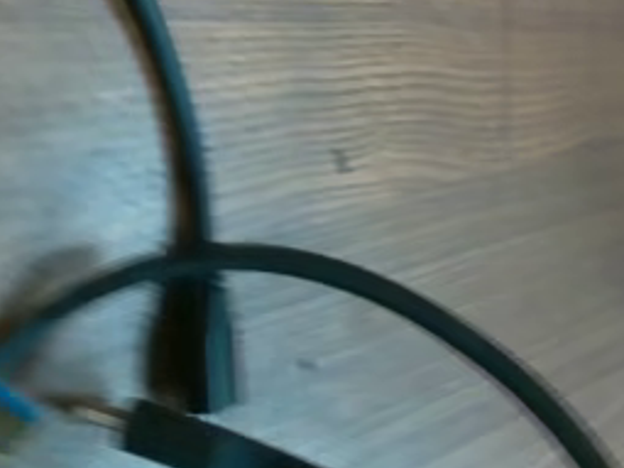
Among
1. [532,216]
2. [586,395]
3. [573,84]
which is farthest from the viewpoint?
[586,395]

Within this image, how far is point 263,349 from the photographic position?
0.668ft

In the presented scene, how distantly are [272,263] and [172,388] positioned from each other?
40 millimetres

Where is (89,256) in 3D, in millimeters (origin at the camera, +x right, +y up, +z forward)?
(-47, -5, 162)

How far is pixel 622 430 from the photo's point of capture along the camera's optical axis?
0.386 m

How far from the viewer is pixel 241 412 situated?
0.650 feet

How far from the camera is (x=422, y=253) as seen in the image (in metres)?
0.256

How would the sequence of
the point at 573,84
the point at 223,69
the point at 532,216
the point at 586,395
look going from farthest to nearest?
the point at 586,395 → the point at 573,84 → the point at 532,216 → the point at 223,69

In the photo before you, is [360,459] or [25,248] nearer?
[25,248]

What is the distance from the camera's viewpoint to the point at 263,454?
15.7cm

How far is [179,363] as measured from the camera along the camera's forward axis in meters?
0.181

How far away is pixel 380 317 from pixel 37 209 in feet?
0.392

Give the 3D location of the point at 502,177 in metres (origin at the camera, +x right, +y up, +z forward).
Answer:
(0.064, 0.019, 0.292)

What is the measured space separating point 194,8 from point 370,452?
137 millimetres

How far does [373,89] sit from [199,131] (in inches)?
2.66

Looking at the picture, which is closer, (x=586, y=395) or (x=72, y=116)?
(x=72, y=116)

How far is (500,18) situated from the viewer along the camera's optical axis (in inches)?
11.30

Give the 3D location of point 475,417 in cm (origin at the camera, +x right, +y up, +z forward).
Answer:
(5.6, -6.4, 28.7)

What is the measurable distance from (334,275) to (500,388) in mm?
110

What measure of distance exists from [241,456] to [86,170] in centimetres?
6.7

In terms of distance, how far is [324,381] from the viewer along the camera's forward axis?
0.223 m

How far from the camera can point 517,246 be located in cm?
30.2

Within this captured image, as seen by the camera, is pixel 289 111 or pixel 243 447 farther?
pixel 289 111
